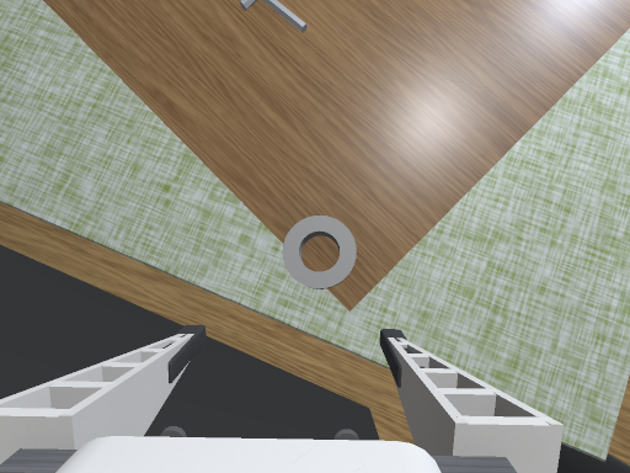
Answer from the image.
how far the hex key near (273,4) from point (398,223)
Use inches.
9.2 in
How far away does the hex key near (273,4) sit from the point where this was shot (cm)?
31.7 cm
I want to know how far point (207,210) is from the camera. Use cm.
29.3 cm
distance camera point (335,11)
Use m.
0.320 m
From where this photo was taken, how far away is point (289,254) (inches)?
10.2 in
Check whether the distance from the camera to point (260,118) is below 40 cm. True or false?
True
